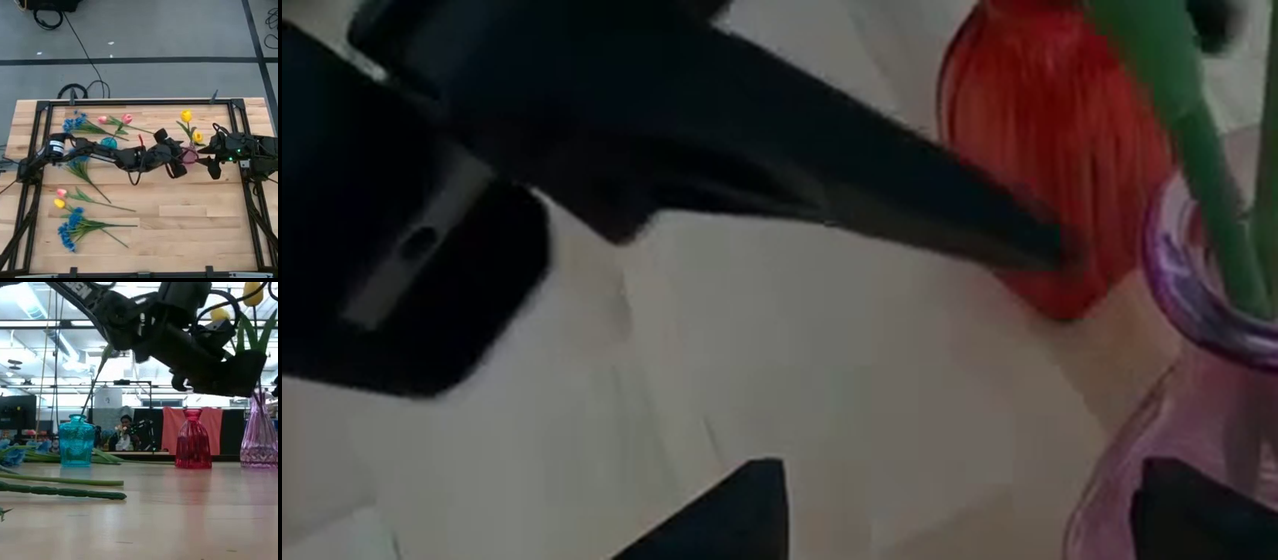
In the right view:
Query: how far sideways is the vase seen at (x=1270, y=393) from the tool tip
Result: Right by 4.5 centimeters.
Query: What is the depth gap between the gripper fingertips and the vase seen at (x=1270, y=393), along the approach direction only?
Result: 2.9 centimeters.
